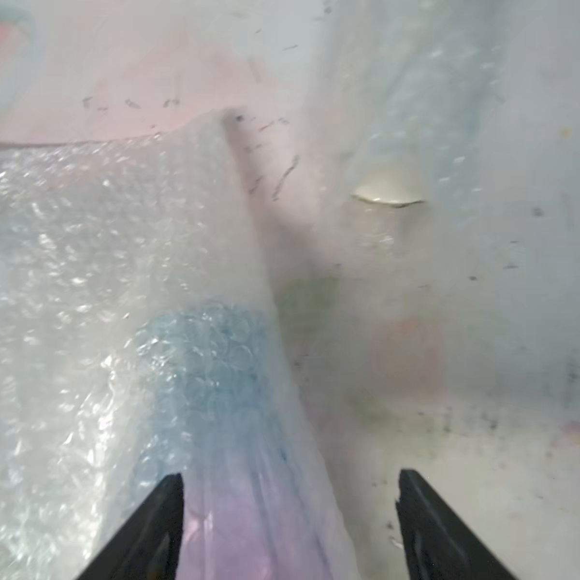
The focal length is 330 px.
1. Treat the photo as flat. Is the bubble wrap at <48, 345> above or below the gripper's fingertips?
above
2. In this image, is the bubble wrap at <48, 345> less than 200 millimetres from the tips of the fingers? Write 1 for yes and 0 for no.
1
